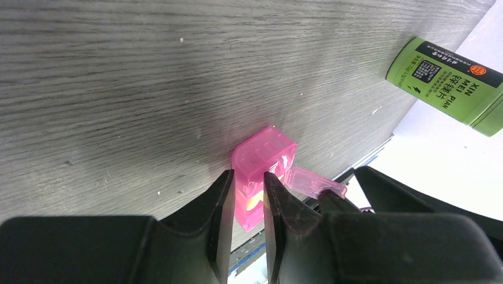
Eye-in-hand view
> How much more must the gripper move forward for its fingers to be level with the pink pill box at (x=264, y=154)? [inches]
0.2 inches
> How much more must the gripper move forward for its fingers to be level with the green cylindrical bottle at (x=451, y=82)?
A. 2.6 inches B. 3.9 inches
B. 3.9 inches
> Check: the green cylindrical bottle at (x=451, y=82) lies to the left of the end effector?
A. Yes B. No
B. No
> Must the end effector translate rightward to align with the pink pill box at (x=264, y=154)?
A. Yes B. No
A. Yes
